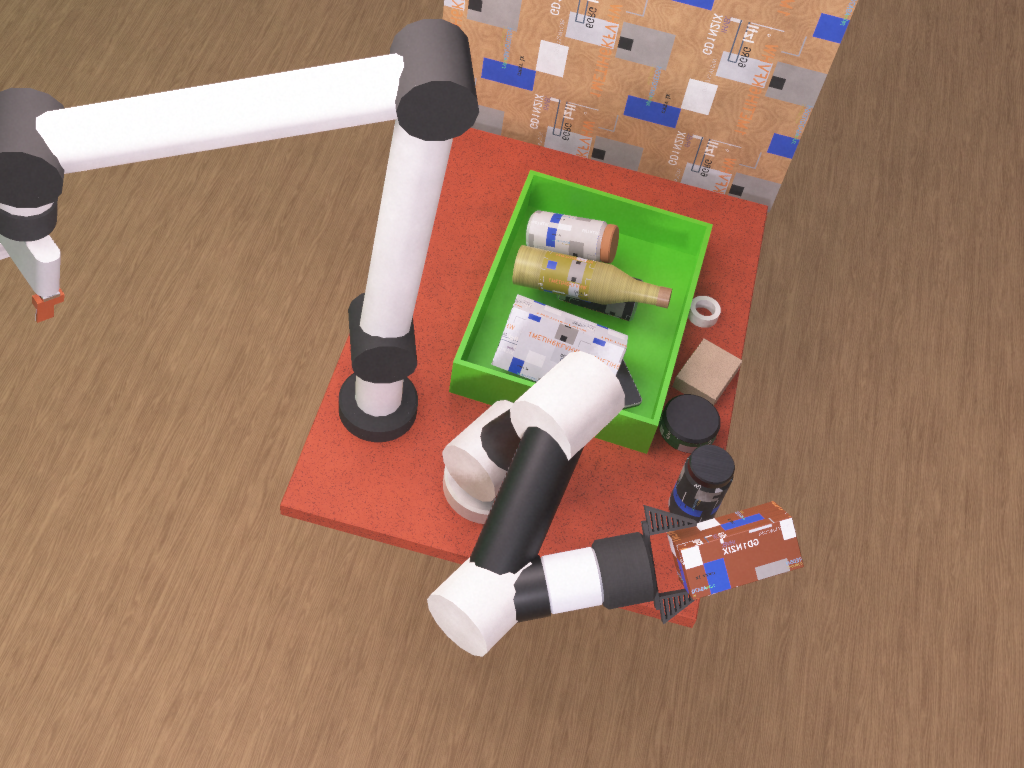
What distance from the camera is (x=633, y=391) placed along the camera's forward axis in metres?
1.919

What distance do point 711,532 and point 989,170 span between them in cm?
248.9

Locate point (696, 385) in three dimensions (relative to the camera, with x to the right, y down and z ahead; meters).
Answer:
(0.272, 0.002, 1.917)

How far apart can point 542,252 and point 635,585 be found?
60.9 centimetres

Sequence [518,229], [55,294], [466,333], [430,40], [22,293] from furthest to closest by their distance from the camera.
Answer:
[22,293]
[518,229]
[466,333]
[55,294]
[430,40]

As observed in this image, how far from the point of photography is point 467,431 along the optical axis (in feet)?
5.601

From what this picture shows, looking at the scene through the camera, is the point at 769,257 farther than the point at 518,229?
Yes

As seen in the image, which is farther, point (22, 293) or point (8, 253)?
point (22, 293)

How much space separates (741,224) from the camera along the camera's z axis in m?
2.151

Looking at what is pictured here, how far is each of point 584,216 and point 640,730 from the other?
1.082m

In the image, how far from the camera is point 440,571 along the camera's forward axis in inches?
107.34

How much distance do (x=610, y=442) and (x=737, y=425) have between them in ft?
3.986

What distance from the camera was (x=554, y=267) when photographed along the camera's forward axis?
6.239 feet

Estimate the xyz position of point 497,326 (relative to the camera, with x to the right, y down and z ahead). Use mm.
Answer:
(-22, -87, 1967)

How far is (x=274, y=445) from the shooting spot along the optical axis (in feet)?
9.351

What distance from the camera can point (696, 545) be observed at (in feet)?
4.902

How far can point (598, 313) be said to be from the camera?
200.4 cm
